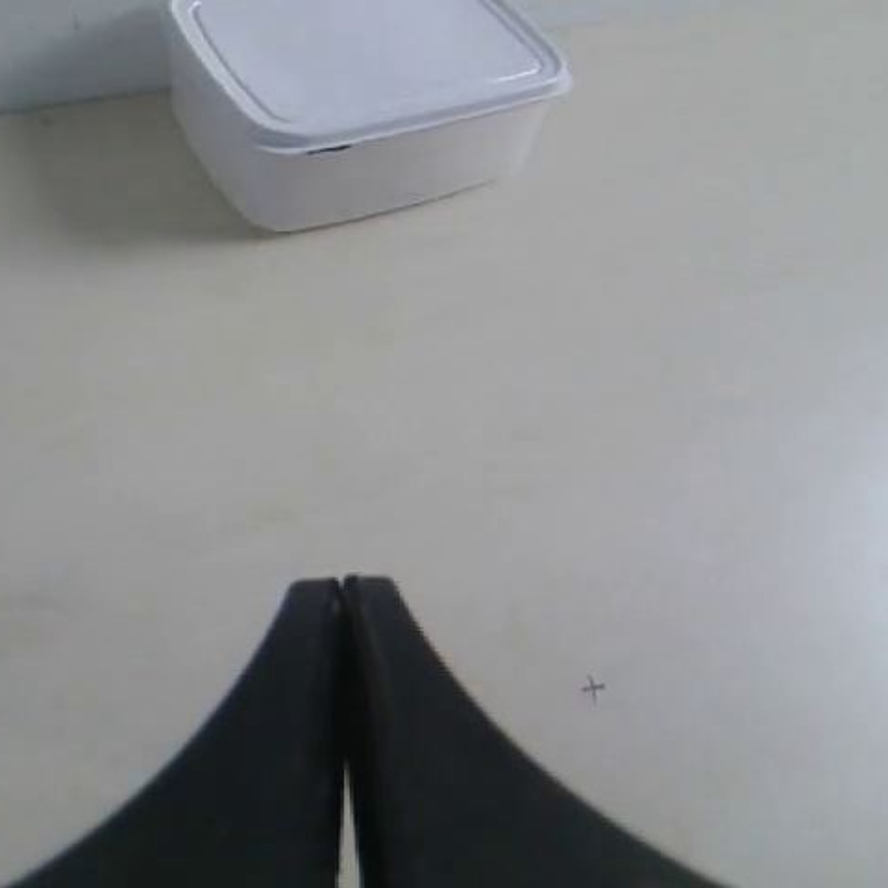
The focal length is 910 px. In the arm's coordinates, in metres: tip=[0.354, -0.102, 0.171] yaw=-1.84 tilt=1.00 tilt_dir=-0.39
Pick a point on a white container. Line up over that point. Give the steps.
White container: at (328, 111)
Going straight down, the gripper lands at: (218, 885)
Error right in the image ≈ 0.023 m
Error up in the image ≈ 0.304 m
Image right, in the arm's axes = (cos(yaw), sin(yaw)) = (cos(-1.84), sin(-1.84)) = (-0.266, -0.964)
Image up, in the arm's axes = (-sin(yaw), cos(yaw)) = (0.964, -0.266)
Move = error right × image right + error up × image up = 0.023 × (-0.266, -0.964) + 0.304 × (0.964, -0.266) = (0.287, -0.103) m
Target = tip + move = (0.354, -0.102) + (0.287, -0.103) = (0.641, -0.205) m
Distance to move = √(0.287² + (-0.103)²) = 0.305 m
Lined up already (within 0.02 m)? 0.305 ≥ 0.02, so no
